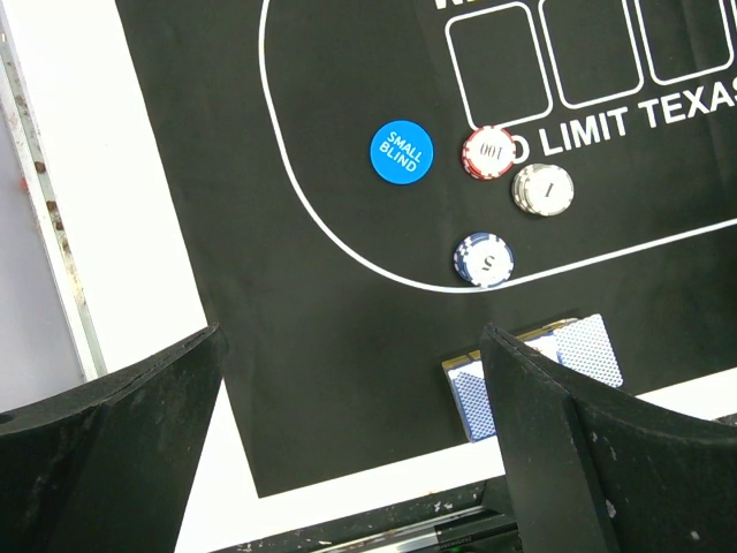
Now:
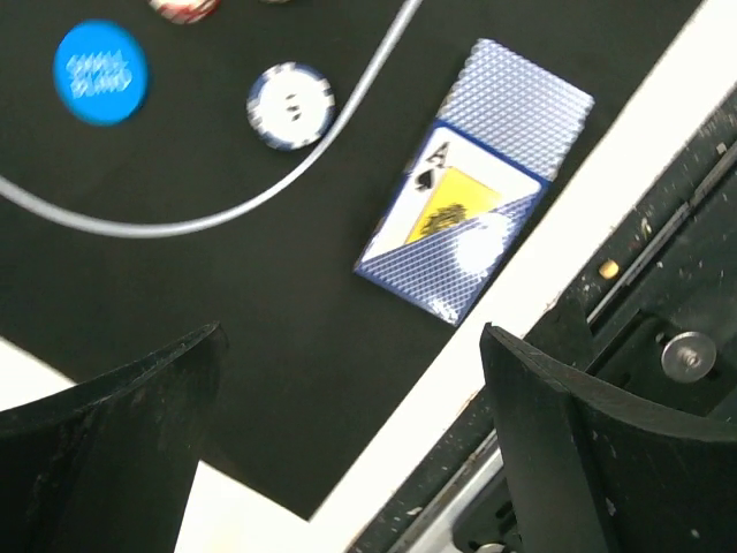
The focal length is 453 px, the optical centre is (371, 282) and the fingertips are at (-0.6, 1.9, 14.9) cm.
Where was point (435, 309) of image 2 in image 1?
[468, 425]
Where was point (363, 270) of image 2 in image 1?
[450, 372]
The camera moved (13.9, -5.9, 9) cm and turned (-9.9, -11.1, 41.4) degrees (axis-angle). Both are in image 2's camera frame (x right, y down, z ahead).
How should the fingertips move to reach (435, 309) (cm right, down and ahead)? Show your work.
In image 1: (468, 425)
Lens distortion: small
Without the rotation = (468, 425) rotated by (9.9, 11.1, -41.4) degrees = (603, 221)
Disparity in x = 603 - 435 = 168 px
Pixels from centre = 603 - 371 = 232 px
Depth = (focal length × move right - pixels from centre × move ahead) / disparity = (453 × 13.9 - 232 × 9) / 168 = (6296.7 - 2088) / 168 = 4208.7 / 168 = 25.1 cm
Right of the camera = (x - centre x) × depth / focal length = (435 - 371) × 25.1 / 453 = 3.5 cm
Down from the camera = (y - centre y) × depth / focal length = (309 - 282) × 25.1 / 453 = 1.5 cm
From the fingertips = (right, down, depth) - fingertips = (3.5, 1.5, 25.1) - (-0.6, 1.9, 14.9) = (4.1, -0.4, 10.2) cm
If I closed now, would that point be between the fingertips? no
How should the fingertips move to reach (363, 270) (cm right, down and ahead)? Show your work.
In image 1: (450, 372)
Lens distortion: small
Without the rotation = (450, 372) rotated by (9.9, 11.1, -41.4) degrees = (552, 192)
Disparity in x = 552 - 363 = 189 px
Pixels from centre = 552 - 371 = 181 px
Depth = (focal length × move right - pixels from centre × move ahead) / disparity = (453 × 13.9 - 181 × 9) / 189 = (6296.7 - 1629) / 189 = 4667.7 / 189 = 24.7 cm
Right of the camera = (x - centre x) × depth / focal length = (363 - 371) × 24.7 / 453 = -0.4 cm
Down from the camera = (y - centre y) × depth / focal length = (270 - 282) × 24.7 / 453 = -0.7 cm
From the fingertips = (right, down, depth) - fingertips = (-0.4, -0.7, 24.7) - (-0.6, 1.9, 14.9) = (0.2, -2.6, 9.8) cm
If I closed now, would that point be between the fingertips? no
